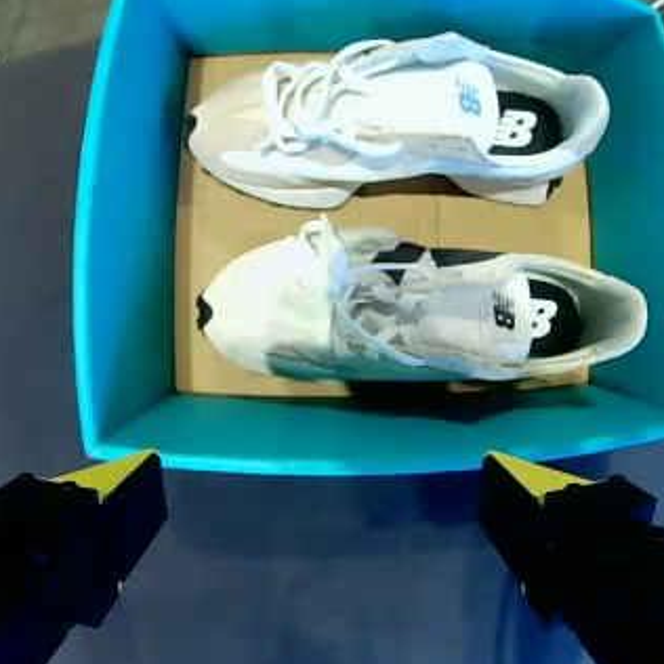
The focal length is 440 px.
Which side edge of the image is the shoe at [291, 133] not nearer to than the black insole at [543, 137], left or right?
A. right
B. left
A
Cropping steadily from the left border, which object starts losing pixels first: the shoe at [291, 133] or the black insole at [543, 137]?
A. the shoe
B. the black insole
A
